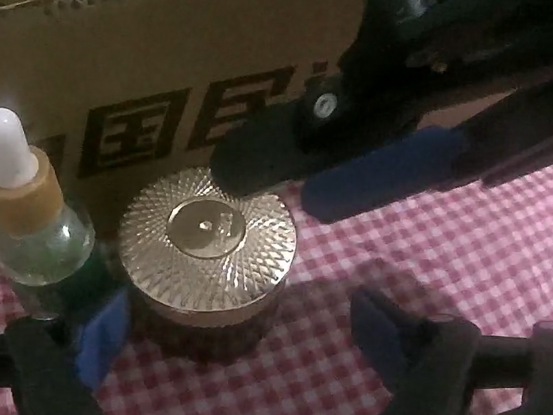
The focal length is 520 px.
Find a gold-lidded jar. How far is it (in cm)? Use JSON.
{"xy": [205, 257], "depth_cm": 15.2}
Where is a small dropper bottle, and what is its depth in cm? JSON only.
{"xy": [41, 238], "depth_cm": 13.1}
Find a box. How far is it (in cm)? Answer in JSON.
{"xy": [83, 34], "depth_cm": 13.3}
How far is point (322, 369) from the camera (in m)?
0.173
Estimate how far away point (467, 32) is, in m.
0.071
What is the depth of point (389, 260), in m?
0.206
